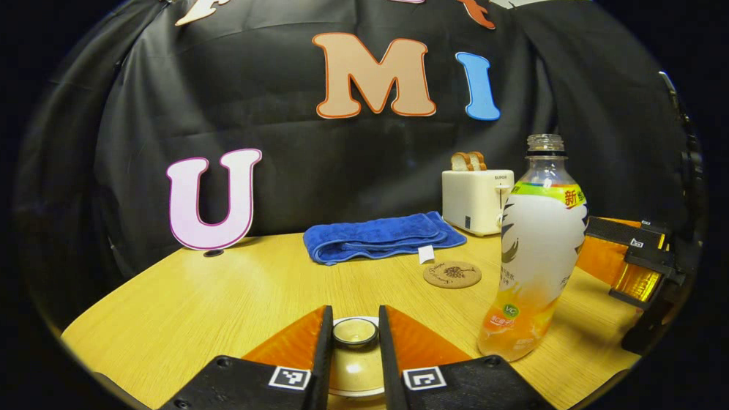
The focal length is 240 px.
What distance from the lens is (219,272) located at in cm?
38.2

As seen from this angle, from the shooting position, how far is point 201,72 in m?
0.488

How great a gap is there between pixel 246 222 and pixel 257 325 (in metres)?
0.414

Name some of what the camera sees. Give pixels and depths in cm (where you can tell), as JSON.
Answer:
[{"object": "folded blue towel", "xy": [381, 237], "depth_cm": 50.0}, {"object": "uncapped water bottle", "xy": [536, 253]}, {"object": "teacup lid", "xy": [352, 371], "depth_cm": 13.8}, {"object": "round wooden coaster", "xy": [452, 274], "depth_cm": 33.3}]

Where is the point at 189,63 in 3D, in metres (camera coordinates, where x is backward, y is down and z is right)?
(-0.464, -0.536, -0.564)

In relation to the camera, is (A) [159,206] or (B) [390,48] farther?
(B) [390,48]

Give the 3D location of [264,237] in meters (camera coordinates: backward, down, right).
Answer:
(-0.638, 0.108, -0.293)

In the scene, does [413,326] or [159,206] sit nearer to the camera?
[413,326]

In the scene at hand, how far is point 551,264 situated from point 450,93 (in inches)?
29.66

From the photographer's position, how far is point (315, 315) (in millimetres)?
135

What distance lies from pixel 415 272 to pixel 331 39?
2.461ft

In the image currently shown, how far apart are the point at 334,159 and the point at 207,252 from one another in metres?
0.460

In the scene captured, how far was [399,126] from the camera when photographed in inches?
25.73

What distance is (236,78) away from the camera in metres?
0.527

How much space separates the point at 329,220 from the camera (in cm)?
67.6

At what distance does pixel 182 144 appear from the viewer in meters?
0.527

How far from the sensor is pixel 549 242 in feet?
0.315

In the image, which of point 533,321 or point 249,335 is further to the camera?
point 249,335
